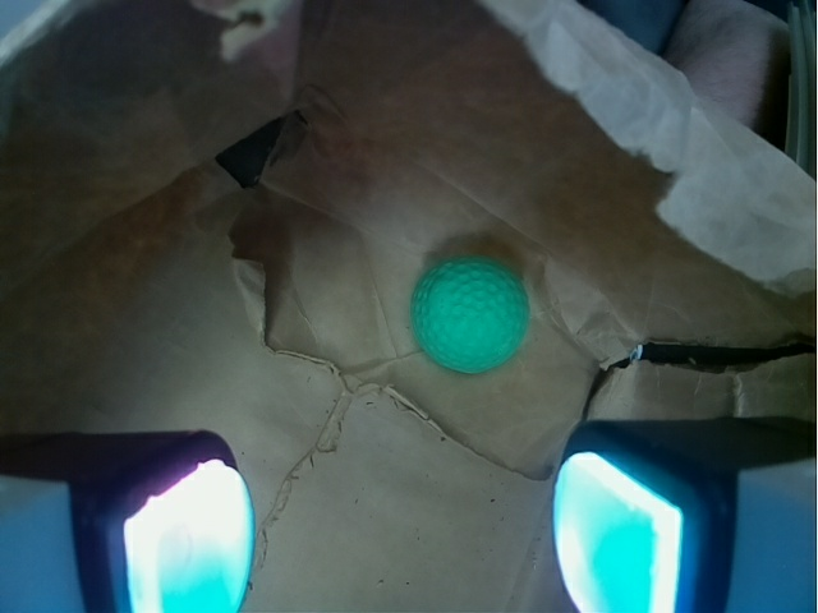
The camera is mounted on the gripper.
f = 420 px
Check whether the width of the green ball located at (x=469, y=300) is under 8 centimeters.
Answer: yep
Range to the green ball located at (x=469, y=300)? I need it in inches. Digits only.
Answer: 5.1
